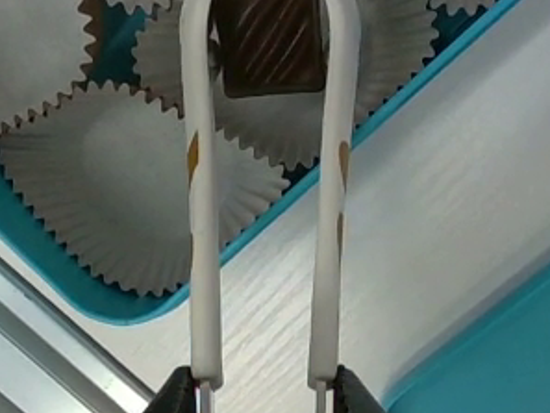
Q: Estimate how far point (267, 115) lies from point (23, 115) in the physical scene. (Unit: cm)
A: The distance separating point (23, 115) and point (267, 115) is roughly 6.5 cm.
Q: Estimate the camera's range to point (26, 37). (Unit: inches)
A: From where the picture was taken, point (26, 37) is about 8.7 in away.
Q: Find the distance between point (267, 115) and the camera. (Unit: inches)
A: The range from the camera to point (267, 115) is 7.8 in.
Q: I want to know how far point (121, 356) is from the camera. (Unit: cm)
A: Measured from the camera, point (121, 356) is 25.8 cm away.
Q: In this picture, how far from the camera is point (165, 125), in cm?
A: Point (165, 125) sits 23.1 cm from the camera.
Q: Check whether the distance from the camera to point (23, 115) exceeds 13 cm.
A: yes
